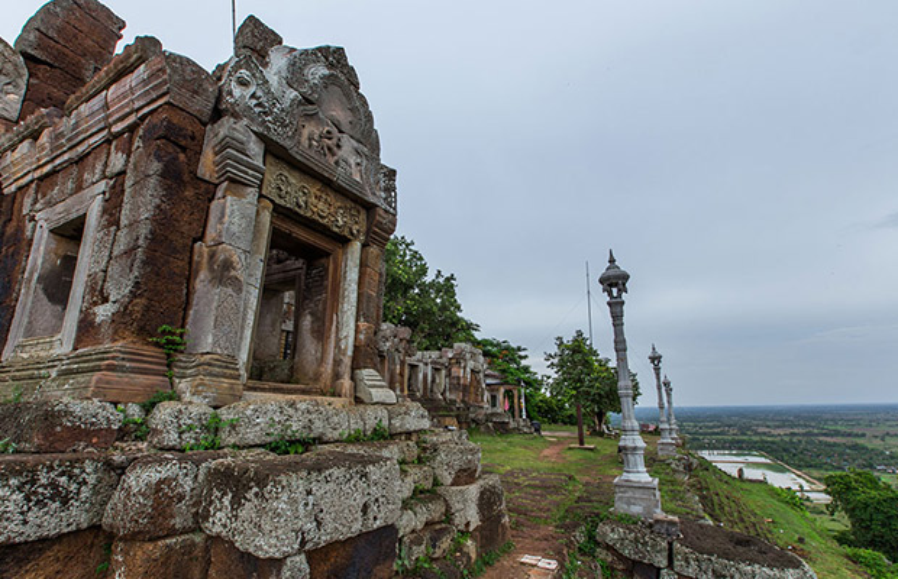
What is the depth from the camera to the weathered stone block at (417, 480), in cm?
387.9
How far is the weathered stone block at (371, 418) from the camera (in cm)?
394.5
